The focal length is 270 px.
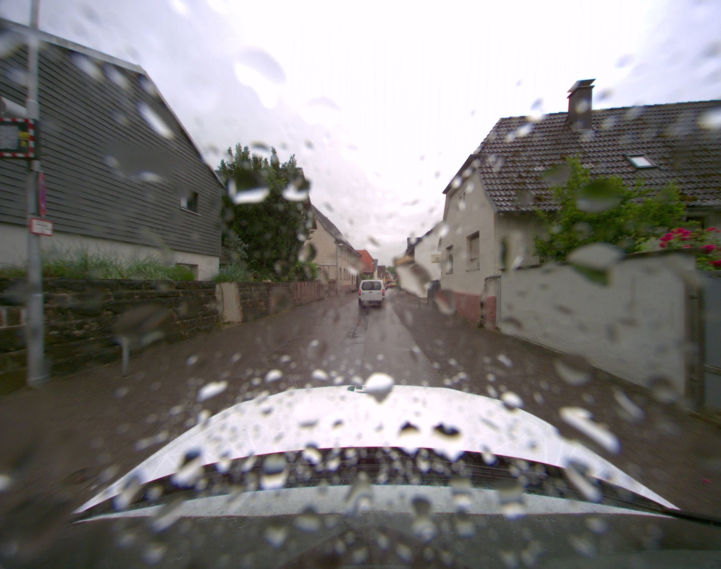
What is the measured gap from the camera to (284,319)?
10405 mm

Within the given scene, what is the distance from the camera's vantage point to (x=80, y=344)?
4217 millimetres

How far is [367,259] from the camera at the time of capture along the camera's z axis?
67.5m

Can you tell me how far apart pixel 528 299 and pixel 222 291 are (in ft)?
30.9

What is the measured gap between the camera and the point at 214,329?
7650 mm

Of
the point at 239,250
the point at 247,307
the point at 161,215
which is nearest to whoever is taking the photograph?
the point at 161,215

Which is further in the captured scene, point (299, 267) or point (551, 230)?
point (299, 267)

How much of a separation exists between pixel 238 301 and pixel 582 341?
9582 millimetres

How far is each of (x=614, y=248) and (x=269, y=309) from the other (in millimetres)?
11359

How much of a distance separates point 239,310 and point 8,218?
18.4 feet

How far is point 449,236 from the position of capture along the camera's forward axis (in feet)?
45.2

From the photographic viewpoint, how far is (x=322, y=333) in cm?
818

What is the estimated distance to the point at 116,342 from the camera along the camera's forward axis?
14.4 feet

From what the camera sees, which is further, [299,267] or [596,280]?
[299,267]

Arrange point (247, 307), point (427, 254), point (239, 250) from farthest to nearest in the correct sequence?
point (427, 254) → point (239, 250) → point (247, 307)

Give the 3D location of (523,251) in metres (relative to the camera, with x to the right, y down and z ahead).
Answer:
(4.79, -0.95, 8.18)

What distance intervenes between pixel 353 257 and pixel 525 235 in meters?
39.2

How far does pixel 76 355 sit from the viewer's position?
4181 mm

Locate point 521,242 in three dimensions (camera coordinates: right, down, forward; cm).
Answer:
(472, -120, 818)

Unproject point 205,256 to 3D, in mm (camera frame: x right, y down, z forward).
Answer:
(-5755, -933, 9671)

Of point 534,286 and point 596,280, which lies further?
point 534,286

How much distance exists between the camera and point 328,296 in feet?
97.5

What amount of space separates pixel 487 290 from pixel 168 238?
989 centimetres
